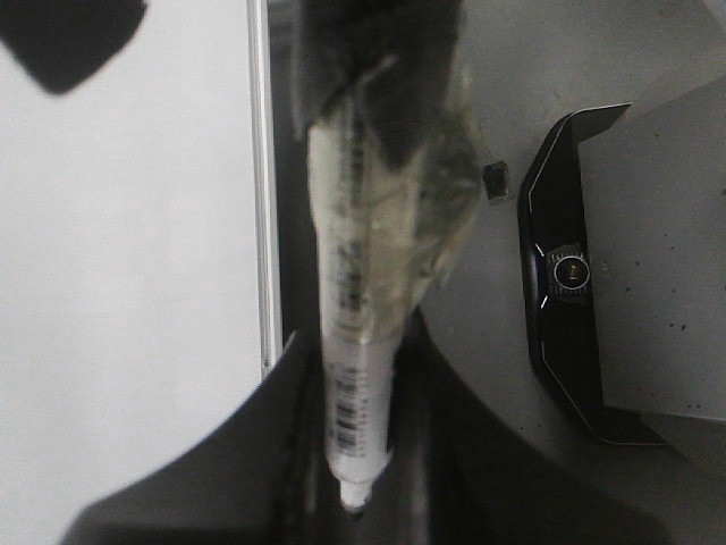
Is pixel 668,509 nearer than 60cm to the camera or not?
No
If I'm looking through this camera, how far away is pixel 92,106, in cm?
Approx. 33.4cm
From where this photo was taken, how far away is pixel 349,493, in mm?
Approx. 111mm
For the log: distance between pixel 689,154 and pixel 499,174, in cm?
Approx. 47.1cm
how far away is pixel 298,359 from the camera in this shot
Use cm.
Approx. 9.9cm
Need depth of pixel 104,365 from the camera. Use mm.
Approx. 321mm
